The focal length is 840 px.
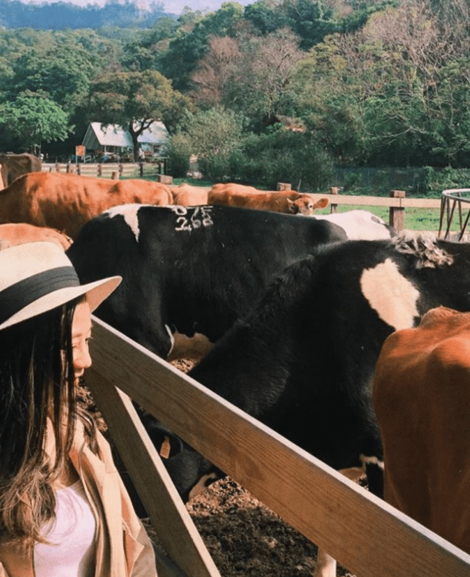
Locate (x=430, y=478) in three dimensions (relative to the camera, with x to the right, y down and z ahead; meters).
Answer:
(0.72, 0.70, 3.10)

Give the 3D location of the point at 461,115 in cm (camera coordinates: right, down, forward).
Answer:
(1124, -859, 4183)

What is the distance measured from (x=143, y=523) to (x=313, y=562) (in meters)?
0.99

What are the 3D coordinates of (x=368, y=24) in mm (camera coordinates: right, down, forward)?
(9790, -19363, 61802)

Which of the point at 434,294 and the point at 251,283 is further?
the point at 251,283

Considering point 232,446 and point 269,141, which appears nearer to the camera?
point 232,446

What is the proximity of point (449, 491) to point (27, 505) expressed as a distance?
5.60 ft

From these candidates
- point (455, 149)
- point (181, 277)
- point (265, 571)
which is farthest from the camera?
point (455, 149)

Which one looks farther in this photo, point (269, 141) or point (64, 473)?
point (269, 141)

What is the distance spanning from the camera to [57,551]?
5.79 ft

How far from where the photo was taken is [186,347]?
23.7ft

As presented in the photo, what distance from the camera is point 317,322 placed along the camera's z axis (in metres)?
4.50

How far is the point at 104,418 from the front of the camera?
267cm

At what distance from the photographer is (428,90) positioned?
4497 cm

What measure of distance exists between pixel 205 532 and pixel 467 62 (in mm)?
42641

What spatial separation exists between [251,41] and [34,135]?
20.4 meters

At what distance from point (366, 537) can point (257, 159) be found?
4392 centimetres

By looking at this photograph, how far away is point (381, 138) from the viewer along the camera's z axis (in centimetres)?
4305

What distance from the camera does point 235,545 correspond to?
191 inches

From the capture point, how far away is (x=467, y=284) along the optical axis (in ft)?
16.0

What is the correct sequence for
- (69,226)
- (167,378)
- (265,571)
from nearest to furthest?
(167,378) → (265,571) → (69,226)

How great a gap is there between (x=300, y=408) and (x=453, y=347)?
1.27m

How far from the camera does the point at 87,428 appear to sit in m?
1.91
